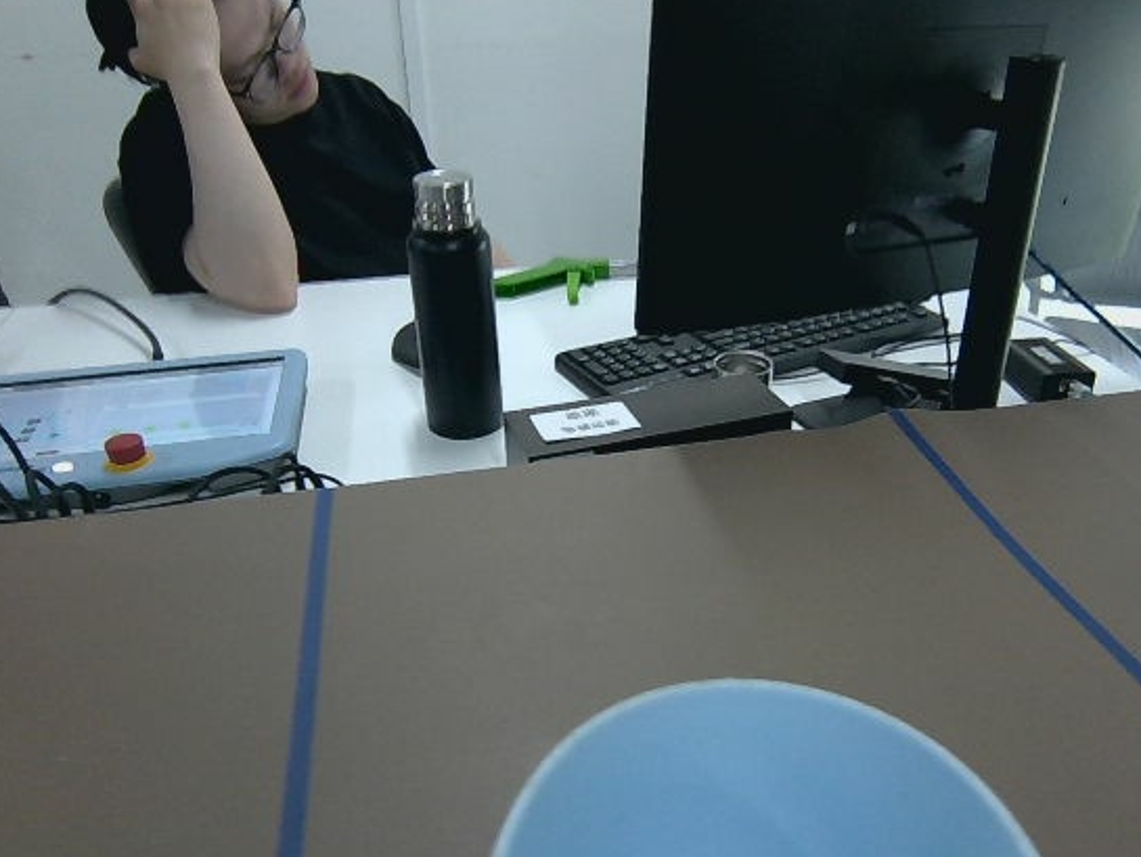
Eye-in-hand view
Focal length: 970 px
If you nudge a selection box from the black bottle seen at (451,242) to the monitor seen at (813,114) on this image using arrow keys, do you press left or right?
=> Right
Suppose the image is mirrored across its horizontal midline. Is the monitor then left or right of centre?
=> Right
